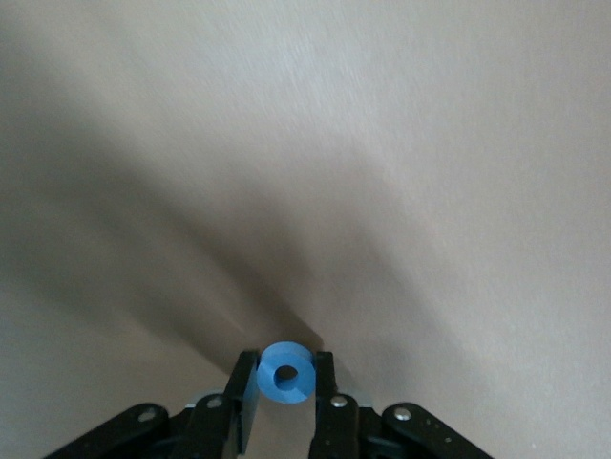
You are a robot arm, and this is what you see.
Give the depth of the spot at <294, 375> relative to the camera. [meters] 0.157 m.
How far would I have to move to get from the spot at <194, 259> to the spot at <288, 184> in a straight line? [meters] 0.049 m.
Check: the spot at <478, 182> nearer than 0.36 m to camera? Yes.
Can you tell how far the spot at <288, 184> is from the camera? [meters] 0.144 m.
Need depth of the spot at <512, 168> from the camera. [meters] 0.143 m.
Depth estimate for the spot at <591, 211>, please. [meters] 0.148 m.
